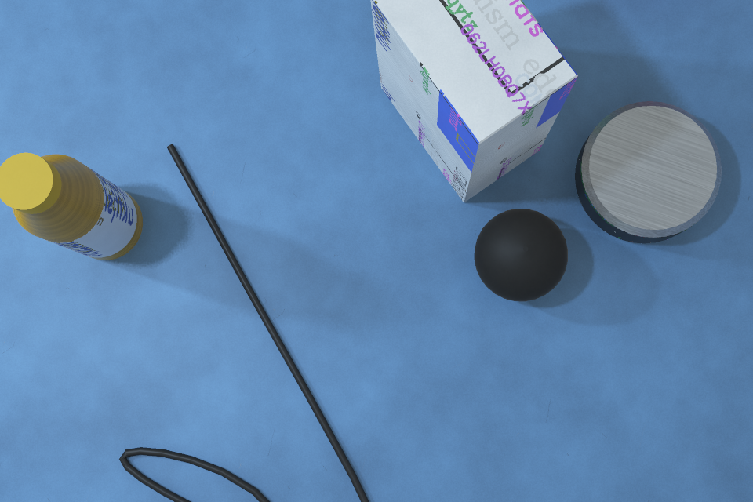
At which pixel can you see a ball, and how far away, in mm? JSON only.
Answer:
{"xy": [521, 255], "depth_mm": 602}

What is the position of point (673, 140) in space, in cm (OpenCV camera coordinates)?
(18.1, -6.7, 62.8)

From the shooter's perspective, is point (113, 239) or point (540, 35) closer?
point (540, 35)

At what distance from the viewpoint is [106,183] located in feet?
1.984

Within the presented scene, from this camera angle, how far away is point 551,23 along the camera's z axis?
67.7 centimetres

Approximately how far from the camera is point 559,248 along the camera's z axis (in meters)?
0.610

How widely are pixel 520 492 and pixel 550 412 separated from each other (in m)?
0.052

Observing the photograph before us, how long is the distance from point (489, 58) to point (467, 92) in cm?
2.0

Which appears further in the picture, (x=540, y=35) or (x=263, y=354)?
(x=263, y=354)

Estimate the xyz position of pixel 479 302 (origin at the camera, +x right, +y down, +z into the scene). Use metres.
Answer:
(0.066, 0.033, 0.655)

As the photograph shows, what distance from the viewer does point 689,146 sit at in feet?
2.059

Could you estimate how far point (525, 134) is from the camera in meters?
0.568

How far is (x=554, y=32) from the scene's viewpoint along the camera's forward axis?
0.676m

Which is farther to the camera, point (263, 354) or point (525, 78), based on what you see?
point (263, 354)

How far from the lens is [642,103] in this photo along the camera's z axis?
63.5 centimetres

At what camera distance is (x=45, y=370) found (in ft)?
2.168

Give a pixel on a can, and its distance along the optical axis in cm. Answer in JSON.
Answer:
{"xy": [648, 172], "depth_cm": 62.7}

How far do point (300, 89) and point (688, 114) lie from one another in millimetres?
247
